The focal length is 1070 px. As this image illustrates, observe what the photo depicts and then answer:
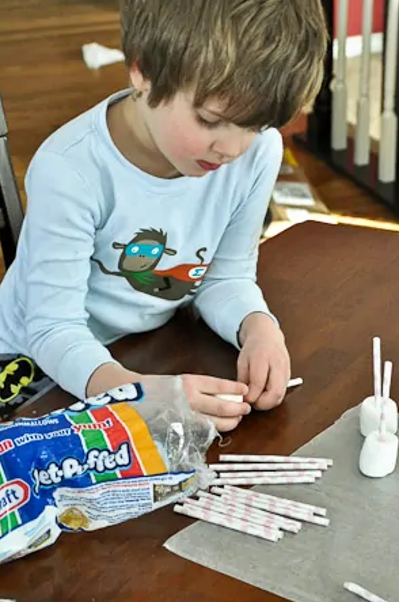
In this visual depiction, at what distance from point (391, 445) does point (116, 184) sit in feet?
1.47

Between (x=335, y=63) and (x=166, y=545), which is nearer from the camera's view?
(x=166, y=545)

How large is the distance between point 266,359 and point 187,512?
22 centimetres

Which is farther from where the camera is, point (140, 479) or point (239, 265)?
point (239, 265)

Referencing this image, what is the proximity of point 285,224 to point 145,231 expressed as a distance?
1.81m

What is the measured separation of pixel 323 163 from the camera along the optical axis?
143 inches

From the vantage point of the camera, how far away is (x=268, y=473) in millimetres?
955

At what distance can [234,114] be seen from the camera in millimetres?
1030

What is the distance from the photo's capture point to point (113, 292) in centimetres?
127

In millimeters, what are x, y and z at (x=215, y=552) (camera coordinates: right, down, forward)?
(13, 204, 872)

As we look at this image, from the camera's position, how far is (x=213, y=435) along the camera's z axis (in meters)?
1.01

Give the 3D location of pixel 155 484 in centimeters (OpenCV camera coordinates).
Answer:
(-4, 16, 91)

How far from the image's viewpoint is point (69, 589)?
85 centimetres

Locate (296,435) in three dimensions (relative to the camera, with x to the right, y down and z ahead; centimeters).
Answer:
(9, 13, 102)

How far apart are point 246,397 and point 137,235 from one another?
0.27 metres

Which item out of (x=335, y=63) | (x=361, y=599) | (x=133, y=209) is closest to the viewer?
(x=361, y=599)

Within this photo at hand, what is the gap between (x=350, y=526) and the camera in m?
0.89

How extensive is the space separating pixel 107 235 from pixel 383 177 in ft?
7.54

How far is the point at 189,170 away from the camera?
113cm

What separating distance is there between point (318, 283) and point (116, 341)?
0.26 meters

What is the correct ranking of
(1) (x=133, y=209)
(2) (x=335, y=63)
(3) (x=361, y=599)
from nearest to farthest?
(3) (x=361, y=599) → (1) (x=133, y=209) → (2) (x=335, y=63)

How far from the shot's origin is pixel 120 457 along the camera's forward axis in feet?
2.95

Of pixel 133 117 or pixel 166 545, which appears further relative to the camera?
pixel 133 117
